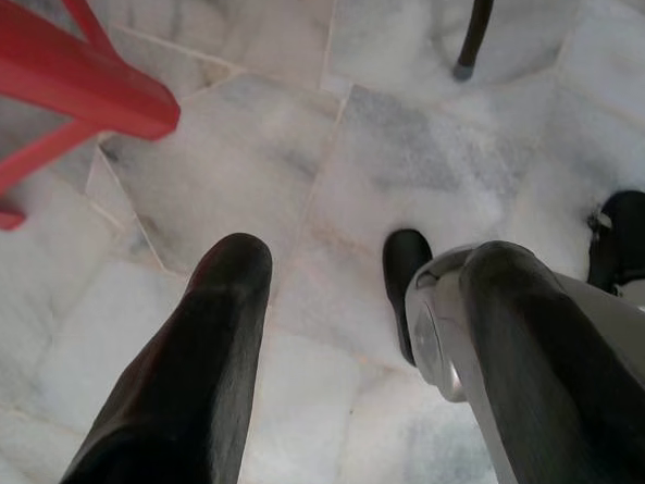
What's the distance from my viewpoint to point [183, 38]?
About 636 mm.
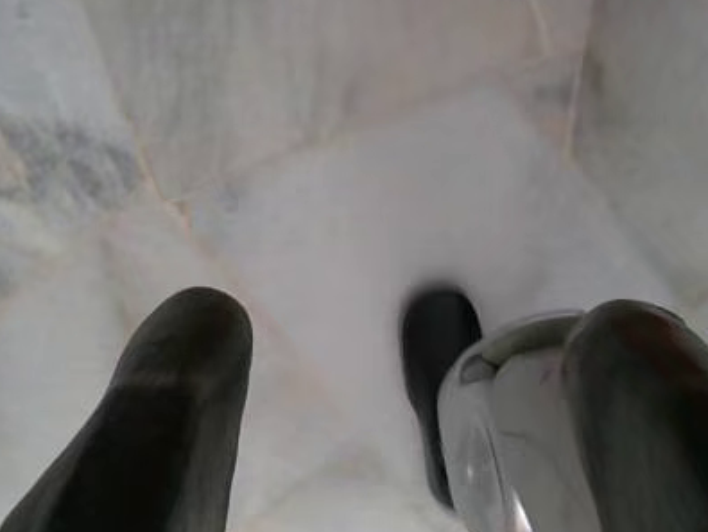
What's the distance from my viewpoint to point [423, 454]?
About 637 mm.
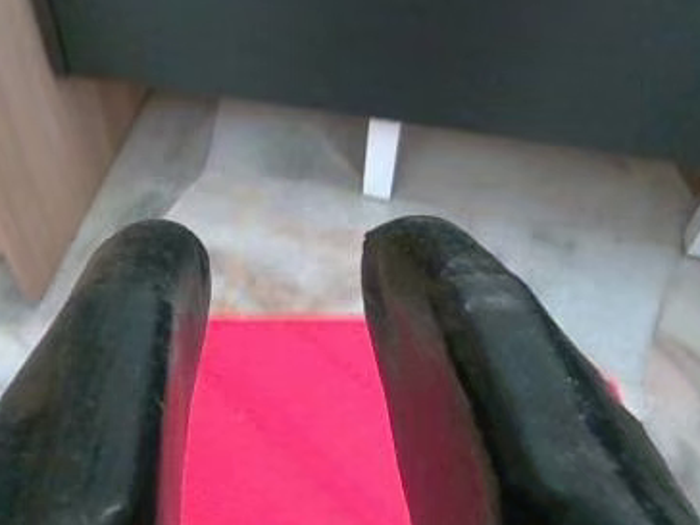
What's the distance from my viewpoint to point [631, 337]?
About 941 mm.
